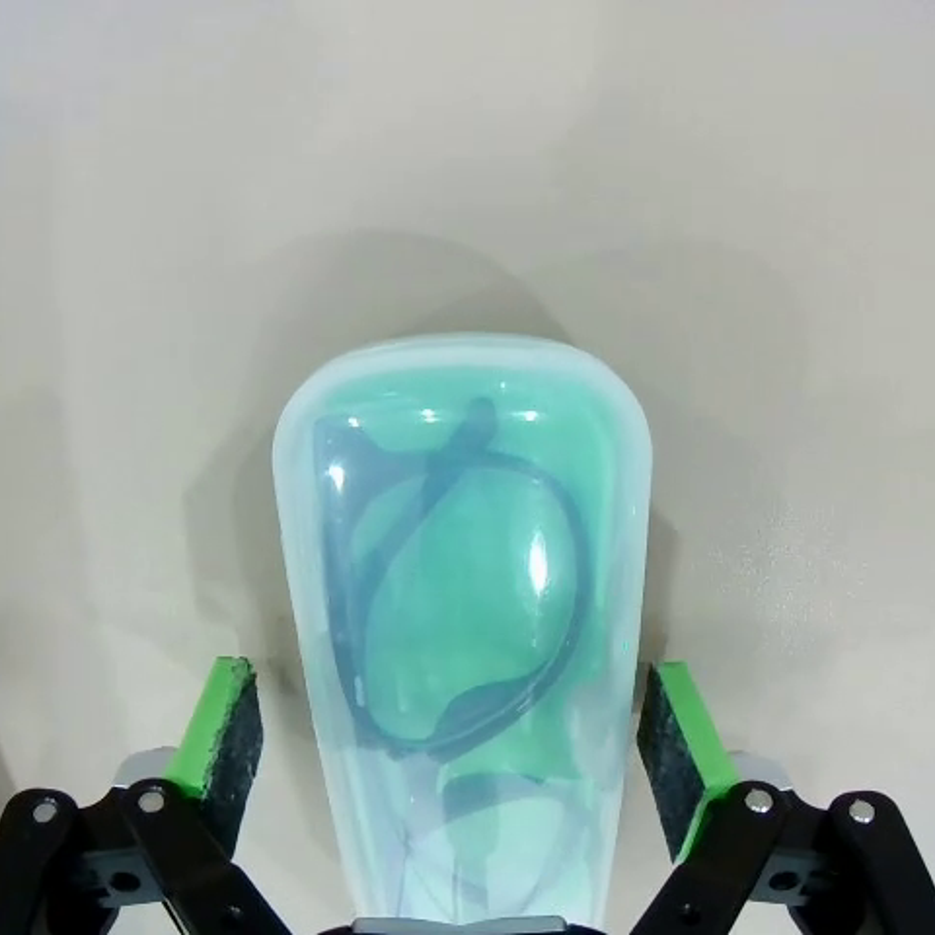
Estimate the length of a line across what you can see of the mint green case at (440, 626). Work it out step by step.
Actual size ≈ 6.1 cm
Edge pixels: (296, 623), (639, 632)
Size in pixels = √((639 − 296)² + (632 − 623)²) = 343 px
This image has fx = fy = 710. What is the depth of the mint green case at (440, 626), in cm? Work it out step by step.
Distance from the camera = focal length × actual size / size in pixels = 710 × 6.1 / 343 = 12.6 cm
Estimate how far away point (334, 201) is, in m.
0.12
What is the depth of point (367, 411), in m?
0.11
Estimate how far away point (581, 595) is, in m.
0.12
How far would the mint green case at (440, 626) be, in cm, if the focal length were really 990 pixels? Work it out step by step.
Distance from the camera = focal length × actual size / size in pixels = 990 × 6.1 / 343 = 17.6 cm
